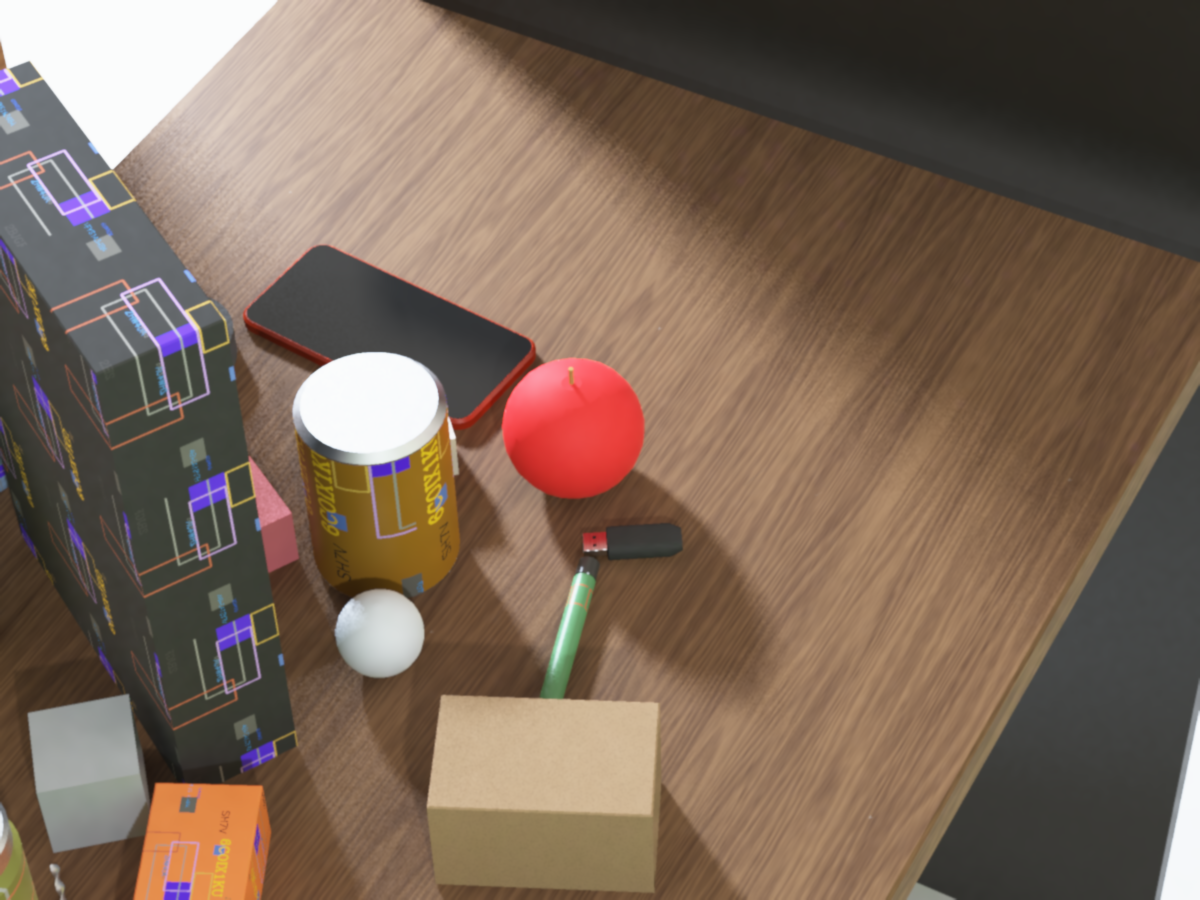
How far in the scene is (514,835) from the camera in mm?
1302

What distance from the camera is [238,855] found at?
1303mm

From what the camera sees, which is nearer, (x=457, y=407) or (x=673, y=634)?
(x=673, y=634)

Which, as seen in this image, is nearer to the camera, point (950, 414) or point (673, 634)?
point (673, 634)

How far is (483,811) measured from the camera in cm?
129.0

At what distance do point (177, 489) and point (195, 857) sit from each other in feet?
0.596

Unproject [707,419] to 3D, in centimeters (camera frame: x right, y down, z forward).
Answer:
(5.7, -1.6, 152.9)

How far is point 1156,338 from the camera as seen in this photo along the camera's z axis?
5.121ft

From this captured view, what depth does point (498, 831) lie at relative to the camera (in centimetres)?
130.0

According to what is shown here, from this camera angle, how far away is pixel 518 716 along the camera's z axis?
1323mm

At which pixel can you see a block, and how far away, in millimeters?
(89, 773), 1325 millimeters

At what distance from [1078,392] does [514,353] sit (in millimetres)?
300

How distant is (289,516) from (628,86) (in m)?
0.403

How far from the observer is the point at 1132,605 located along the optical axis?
188.3cm

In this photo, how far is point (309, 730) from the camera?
1397 millimetres

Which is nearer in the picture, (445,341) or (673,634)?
(673,634)

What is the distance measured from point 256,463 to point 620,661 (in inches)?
9.17

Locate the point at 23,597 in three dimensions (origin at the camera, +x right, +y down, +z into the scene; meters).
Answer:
(-0.289, 0.074, 1.458)
